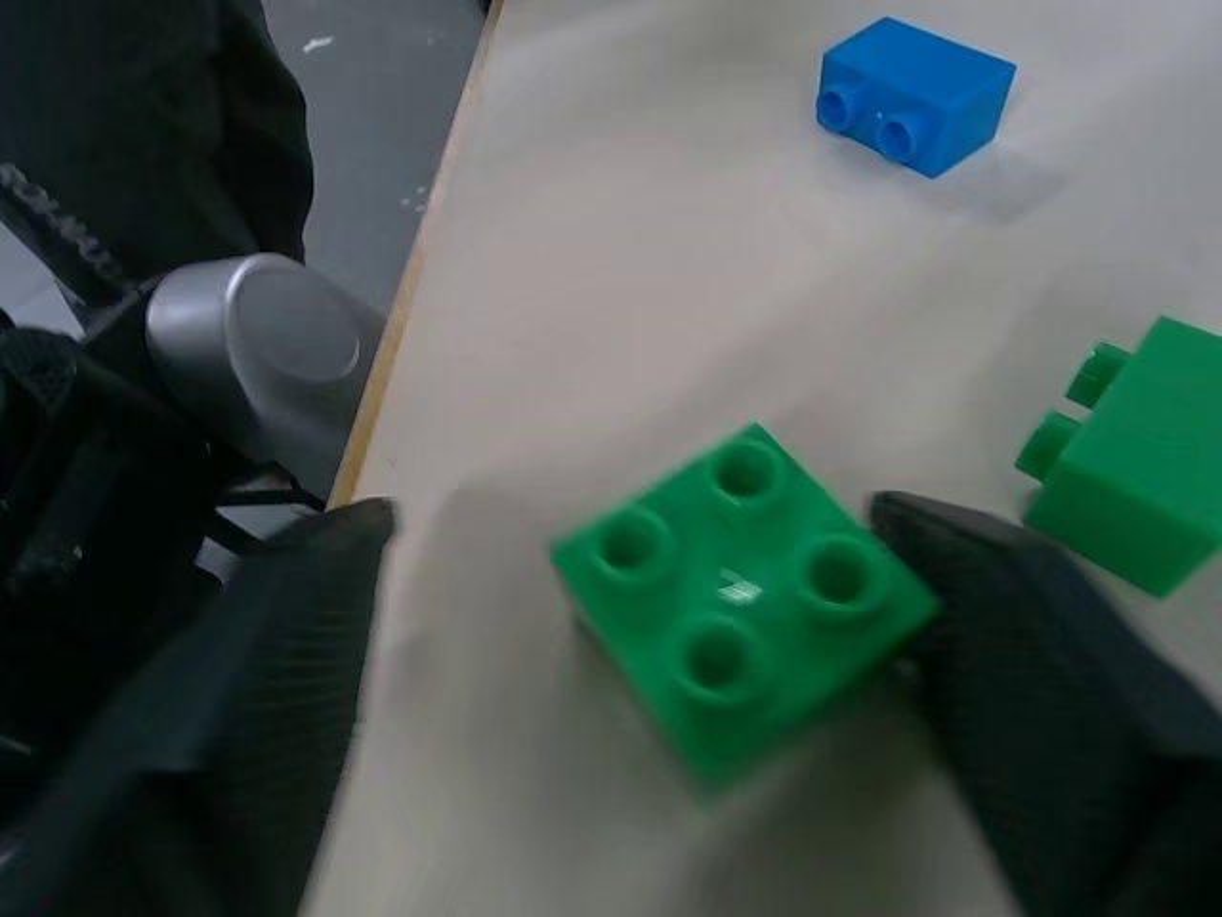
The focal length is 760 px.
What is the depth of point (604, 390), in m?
0.12
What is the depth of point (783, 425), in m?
0.11
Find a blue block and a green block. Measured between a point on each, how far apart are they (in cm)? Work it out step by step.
Blue block: pixel (919, 96), depth ≈ 13.8 cm
Green block: pixel (732, 591), depth ≈ 8.1 cm
Offset across the image ≈ 9.2 cm
Depth offset = 13.8 - 8.1 = 5.7 cm
Distance = sqrt(offset across the image^2 + depth offset^2) = sqrt(9.2^2 + 5.7^2) = 10.8 cm
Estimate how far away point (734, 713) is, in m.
0.07
